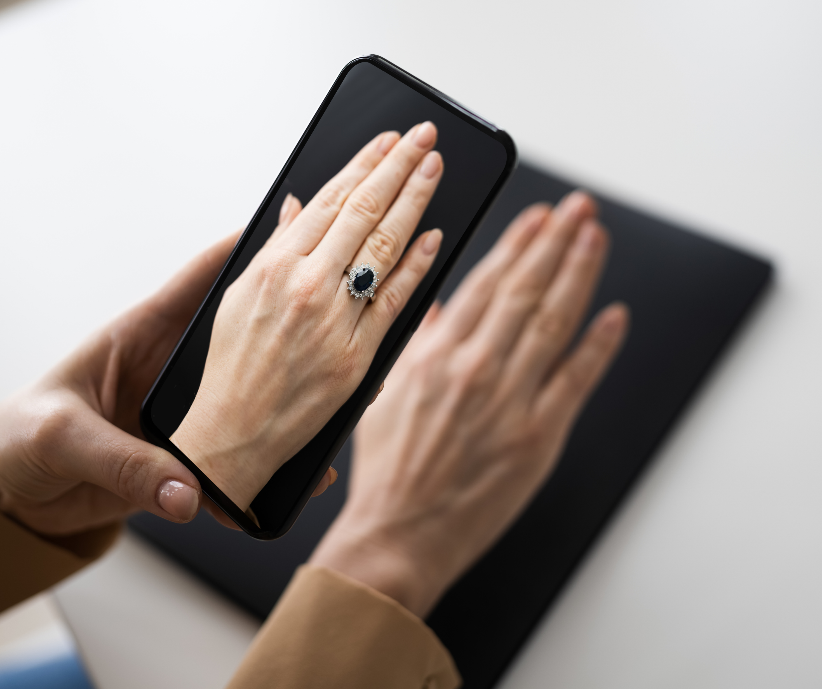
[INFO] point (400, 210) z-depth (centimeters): 30.9
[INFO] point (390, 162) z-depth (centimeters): 31.1
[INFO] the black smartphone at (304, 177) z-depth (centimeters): 30.5
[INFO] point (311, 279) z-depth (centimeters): 30.1
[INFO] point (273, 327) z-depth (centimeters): 30.3
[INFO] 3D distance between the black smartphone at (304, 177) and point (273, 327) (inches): 2.0
